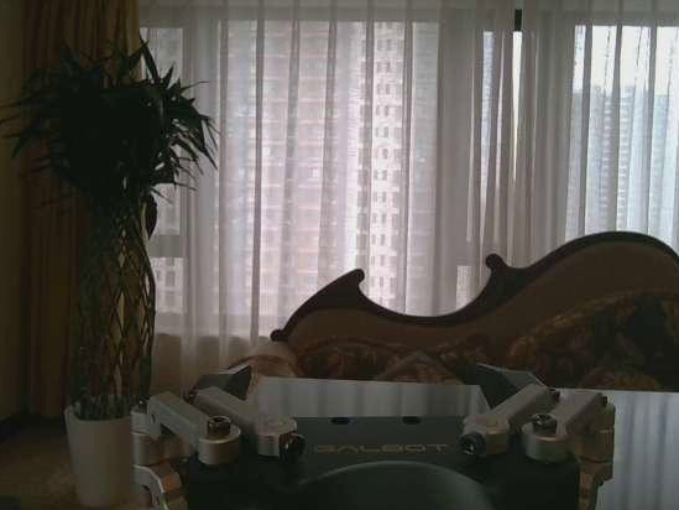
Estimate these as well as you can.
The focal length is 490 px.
**Question:** Tell me how far it is between the sofa at (537, 317) and pixel (226, 168). Roughly is fine. Reply in plain English.
**Answer:** 5 feet

**Question:** Tell me how far it is between pixel (562, 53) and pixel (220, 82). Roughly is fine. Reply in plain English.
**Answer:** 6 feet

**Question:** Tell me how far it is between pixel (423, 152) and pixel (448, 353). Roughly is fine. Reply in plain English.
**Answer:** 4 feet

